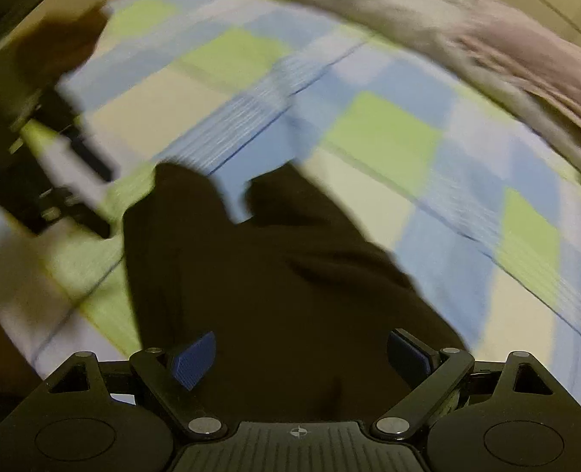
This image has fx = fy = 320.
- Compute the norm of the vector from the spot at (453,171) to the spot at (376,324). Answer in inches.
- About 10.6 inches apart.
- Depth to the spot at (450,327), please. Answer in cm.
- Approximately 27.3 centimetres.
